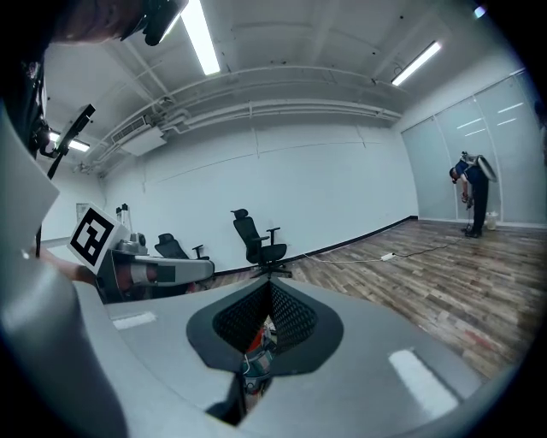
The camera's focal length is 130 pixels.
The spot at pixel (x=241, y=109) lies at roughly 1729mm from the camera.
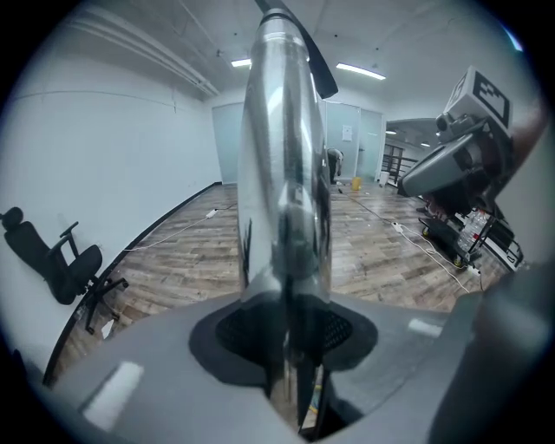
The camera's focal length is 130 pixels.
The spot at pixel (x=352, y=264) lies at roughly 1029mm from the camera.
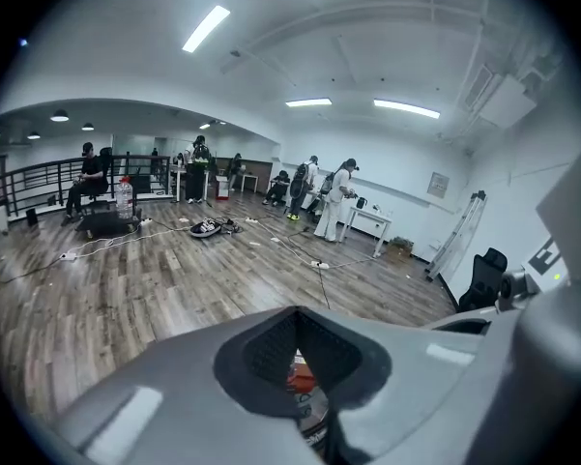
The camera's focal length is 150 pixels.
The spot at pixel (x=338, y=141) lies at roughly 3803mm from the camera.
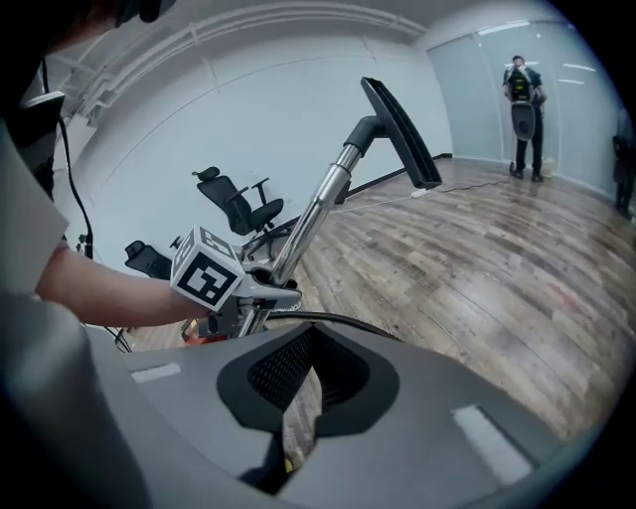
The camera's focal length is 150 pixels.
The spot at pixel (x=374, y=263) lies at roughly 950mm from the camera.
